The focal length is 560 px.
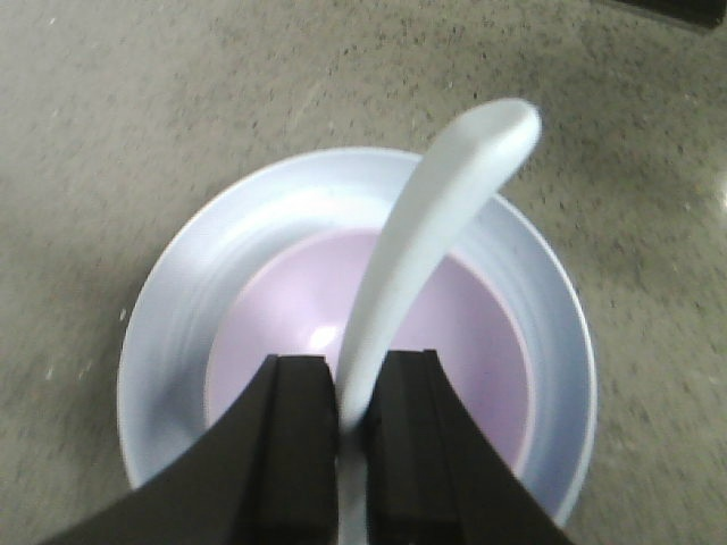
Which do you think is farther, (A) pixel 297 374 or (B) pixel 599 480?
(B) pixel 599 480

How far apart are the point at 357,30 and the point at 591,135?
170mm

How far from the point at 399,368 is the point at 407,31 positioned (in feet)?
1.077

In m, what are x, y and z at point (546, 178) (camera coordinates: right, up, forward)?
(0.117, 0.041, 0.330)

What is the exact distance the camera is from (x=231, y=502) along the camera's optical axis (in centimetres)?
6.5

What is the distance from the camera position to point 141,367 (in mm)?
273

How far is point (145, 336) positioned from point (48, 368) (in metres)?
0.071

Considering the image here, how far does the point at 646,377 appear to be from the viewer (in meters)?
0.284

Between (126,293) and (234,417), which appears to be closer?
(234,417)

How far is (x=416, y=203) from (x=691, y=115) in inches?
13.12

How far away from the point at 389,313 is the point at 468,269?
0.532 ft

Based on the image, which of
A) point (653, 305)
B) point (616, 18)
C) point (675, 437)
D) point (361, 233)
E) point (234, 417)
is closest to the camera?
point (234, 417)

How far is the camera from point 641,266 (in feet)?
1.004

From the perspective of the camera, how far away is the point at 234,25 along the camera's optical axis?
0.397 metres

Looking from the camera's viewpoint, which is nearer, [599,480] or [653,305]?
[599,480]

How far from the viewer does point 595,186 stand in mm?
326

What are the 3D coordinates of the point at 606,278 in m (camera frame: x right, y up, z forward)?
(0.140, -0.017, 0.305)

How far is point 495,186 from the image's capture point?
0.078 meters

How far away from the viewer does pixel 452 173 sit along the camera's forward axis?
0.254 ft

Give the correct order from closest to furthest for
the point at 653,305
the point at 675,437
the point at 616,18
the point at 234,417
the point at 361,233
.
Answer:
the point at 234,417 < the point at 361,233 < the point at 675,437 < the point at 653,305 < the point at 616,18

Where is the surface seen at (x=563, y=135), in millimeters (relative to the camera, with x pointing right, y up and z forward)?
(131, 68, 340)

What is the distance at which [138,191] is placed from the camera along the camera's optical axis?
1.137 ft
